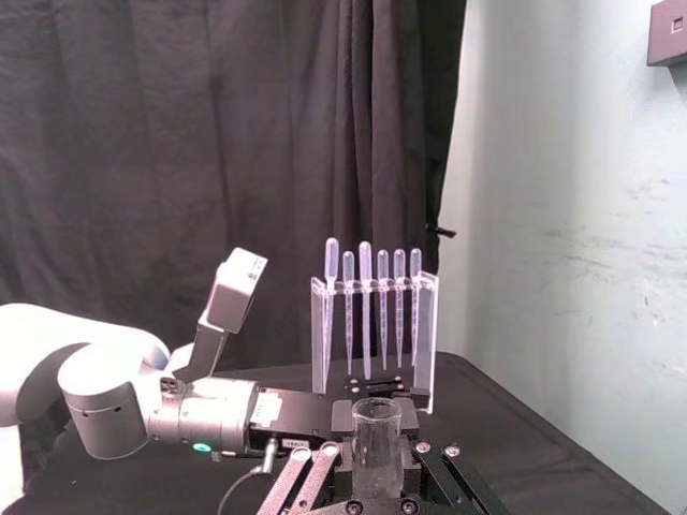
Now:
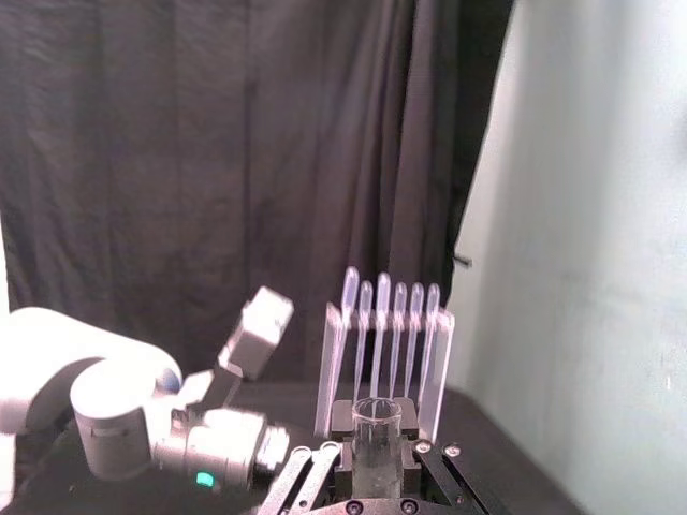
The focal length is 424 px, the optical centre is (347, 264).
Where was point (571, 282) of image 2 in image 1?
[553, 240]
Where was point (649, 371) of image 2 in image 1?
[635, 316]
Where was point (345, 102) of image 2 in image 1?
[313, 86]
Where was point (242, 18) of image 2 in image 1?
[200, 12]
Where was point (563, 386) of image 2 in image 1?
[555, 343]
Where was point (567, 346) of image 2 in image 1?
[555, 302]
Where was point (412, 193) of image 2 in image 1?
[389, 169]
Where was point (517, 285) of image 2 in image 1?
[502, 250]
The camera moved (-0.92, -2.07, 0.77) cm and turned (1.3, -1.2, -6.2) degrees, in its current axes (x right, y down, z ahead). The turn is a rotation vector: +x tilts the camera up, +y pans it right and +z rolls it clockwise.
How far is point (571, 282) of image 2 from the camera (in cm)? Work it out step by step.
Same point in image 1: (553, 240)
Lens distortion: small
Corrected for the turn = (553, 240) rotated by (-1.3, 1.2, 6.2) degrees = (565, 273)
Parallax in y = 273 - 282 = -9 px, too small to triangulate
Depth by eye: about 88.8 cm
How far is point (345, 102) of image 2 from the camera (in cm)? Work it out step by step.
Same point in image 1: (313, 86)
Lens distortion: small
Corrected for the turn = (313, 86) rotated by (-1.3, 1.2, 6.2) degrees = (341, 95)
Parallax in y = 95 - 102 = -7 px, too small to triangulate
Depth by eye: about 100.9 cm
